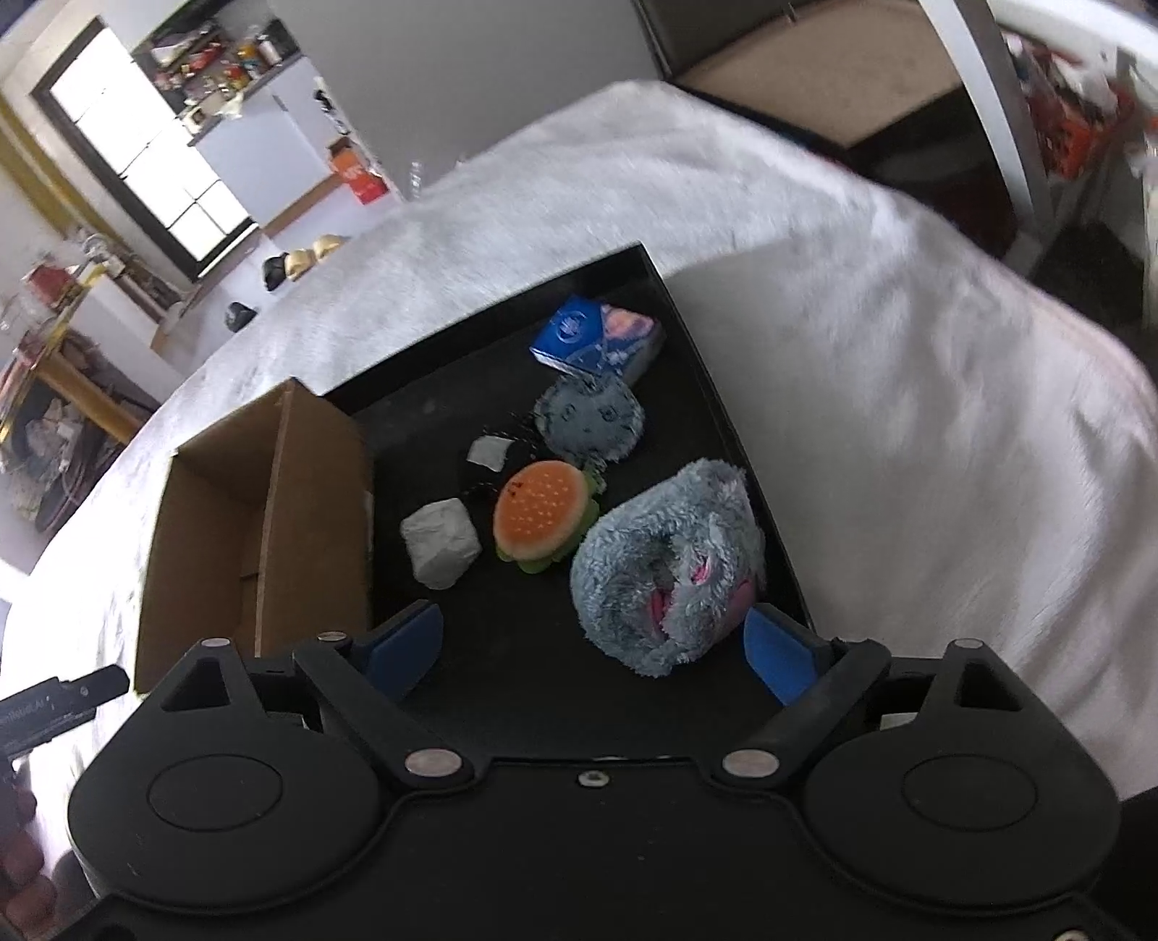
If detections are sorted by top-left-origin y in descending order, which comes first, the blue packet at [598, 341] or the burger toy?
The burger toy

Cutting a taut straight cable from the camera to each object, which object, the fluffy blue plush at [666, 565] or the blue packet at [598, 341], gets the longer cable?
The blue packet

